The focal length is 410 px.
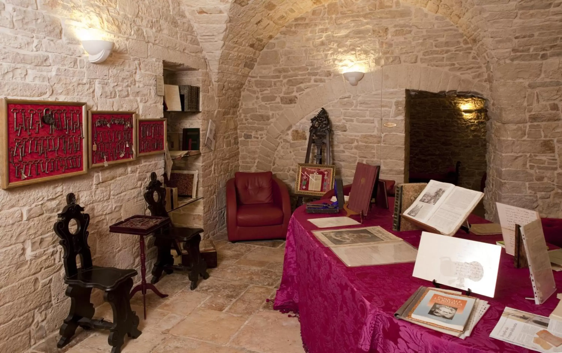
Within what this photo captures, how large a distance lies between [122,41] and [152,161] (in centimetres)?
123

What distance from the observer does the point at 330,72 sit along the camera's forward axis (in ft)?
19.4

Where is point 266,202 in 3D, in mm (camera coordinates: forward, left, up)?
(5820, 205, -372)

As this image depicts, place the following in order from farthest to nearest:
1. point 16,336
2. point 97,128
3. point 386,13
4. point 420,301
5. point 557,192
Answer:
point 386,13 → point 557,192 → point 97,128 → point 16,336 → point 420,301

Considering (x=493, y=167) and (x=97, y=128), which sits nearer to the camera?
(x=97, y=128)

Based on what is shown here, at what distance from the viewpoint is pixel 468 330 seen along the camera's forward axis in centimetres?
150

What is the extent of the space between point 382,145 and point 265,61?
217cm

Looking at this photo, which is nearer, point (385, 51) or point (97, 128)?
point (97, 128)

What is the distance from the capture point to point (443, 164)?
8.98 meters

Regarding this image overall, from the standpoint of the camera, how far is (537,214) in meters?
1.95

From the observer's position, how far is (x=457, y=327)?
1.51 m

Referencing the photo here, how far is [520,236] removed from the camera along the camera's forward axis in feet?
6.27

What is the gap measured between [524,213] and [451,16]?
12.8 feet

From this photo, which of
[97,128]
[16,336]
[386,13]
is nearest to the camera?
[16,336]

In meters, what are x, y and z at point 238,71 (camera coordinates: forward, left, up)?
(5.93, 0.61, 1.51)

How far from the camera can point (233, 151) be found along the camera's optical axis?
6387mm

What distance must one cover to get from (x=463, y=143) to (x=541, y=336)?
26.1 feet

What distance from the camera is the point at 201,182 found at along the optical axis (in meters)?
5.32

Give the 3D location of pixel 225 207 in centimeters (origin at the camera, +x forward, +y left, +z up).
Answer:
(616, 83, -46)

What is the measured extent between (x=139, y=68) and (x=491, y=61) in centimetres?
381

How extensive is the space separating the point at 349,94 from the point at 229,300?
3403mm

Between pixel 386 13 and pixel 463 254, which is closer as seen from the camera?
pixel 463 254

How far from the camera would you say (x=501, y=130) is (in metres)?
4.80
